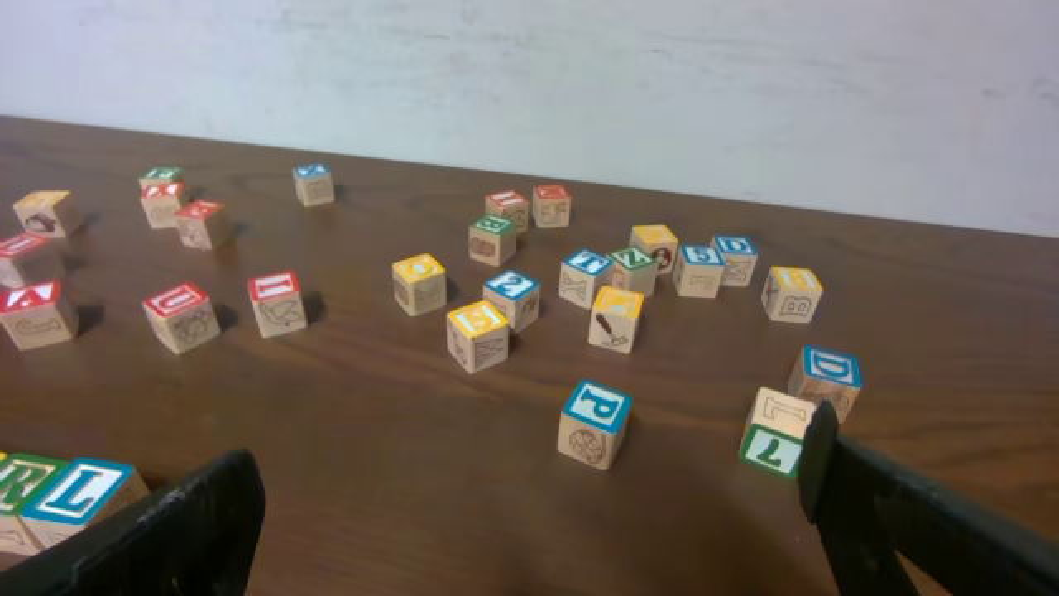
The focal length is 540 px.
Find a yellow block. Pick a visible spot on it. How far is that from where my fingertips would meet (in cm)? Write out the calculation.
Where the fingertips would meet: at (523, 493), depth ≈ 9.5 cm
Yellow block: at (417, 267), depth ≈ 38.3 cm
Forward = object depth - fingertip depth = 38.3 - 9.5 = 28.8 cm
Right of the fingertips ≈ -7.6 cm
Down from the fingertips ≈ -5.5 cm
Straight-line distance = √(forward² + right² + down²) = √(28.8² + (-7.6)² + (-5.5)²) = 30.3 cm
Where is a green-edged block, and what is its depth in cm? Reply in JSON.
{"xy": [770, 449], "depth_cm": 27.9}
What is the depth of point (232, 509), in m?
0.08
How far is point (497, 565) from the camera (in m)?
0.24
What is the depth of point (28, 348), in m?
0.34
